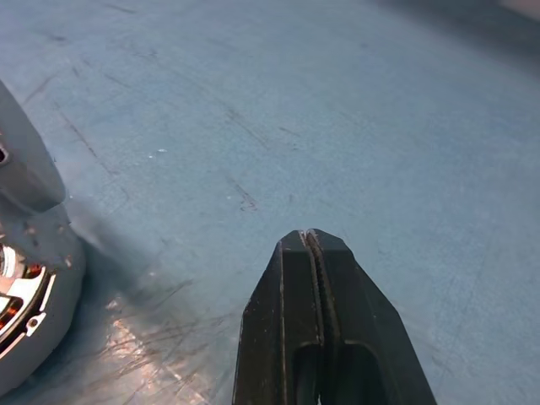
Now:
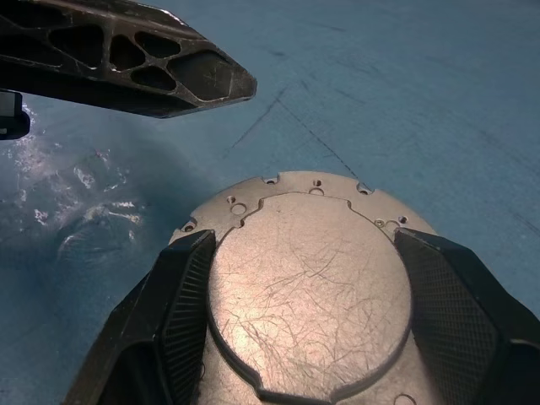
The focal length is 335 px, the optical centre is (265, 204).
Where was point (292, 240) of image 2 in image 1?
out of view
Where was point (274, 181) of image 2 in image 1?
out of view
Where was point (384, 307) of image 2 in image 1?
out of view
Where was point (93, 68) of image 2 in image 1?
moved
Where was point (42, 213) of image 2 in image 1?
out of view
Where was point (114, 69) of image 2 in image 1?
moved
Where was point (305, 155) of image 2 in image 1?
[53, 142]
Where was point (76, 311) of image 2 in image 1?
out of view
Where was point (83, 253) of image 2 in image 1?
out of view
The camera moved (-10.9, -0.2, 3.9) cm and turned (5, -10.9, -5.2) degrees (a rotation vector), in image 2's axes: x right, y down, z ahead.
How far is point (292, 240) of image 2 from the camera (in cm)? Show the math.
Same point in image 1: out of view, so can't triangulate
Depth by eye ≈ 9.8 cm
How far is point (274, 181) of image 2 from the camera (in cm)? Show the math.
Same point in image 1: out of view, so can't triangulate
Depth by eye ≈ 11.9 cm
